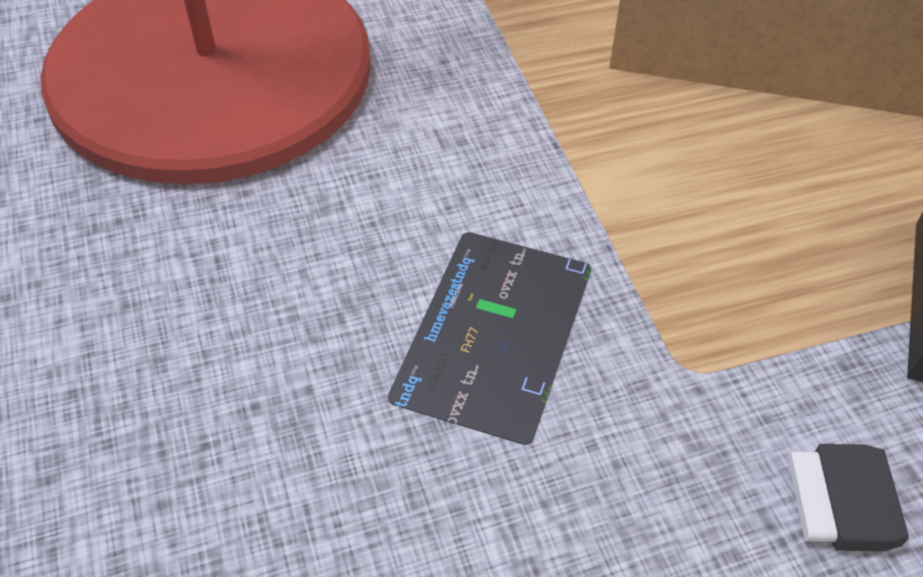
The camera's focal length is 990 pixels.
Measure the card at [492, 338] to the plug at [848, 498], straight line.

132 millimetres.

Nearer to camera: the point at [584, 274], or the plug at [848, 498]?

The plug at [848, 498].

Depth reading at the card at [492, 338]?

366 millimetres.

